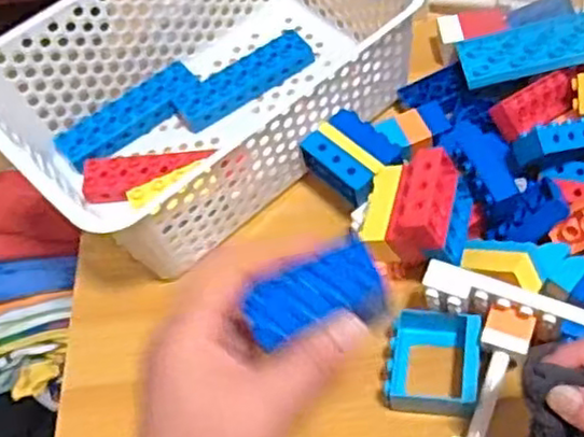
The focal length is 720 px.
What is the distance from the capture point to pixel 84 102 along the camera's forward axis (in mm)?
661

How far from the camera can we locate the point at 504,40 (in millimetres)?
612

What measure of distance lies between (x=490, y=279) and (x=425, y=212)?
64 millimetres

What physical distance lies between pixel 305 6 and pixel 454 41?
15.8 cm

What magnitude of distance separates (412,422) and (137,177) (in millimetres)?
301

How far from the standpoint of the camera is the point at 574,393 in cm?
35.2

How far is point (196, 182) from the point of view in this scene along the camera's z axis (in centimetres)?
51.6

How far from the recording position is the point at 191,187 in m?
0.51

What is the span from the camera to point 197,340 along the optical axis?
0.33 meters

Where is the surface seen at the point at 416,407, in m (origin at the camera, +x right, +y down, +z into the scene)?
(0.086, 0.130, 0.485)

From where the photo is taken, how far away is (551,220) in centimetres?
51.3

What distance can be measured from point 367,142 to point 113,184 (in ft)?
0.70

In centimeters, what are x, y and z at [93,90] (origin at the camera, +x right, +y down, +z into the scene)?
(-16.3, -10.8, 66.0)

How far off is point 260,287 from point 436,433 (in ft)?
0.71

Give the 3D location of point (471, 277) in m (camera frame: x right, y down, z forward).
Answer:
(0.122, 0.040, 0.475)

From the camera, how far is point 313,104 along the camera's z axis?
0.54 metres

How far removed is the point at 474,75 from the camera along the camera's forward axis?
596 mm
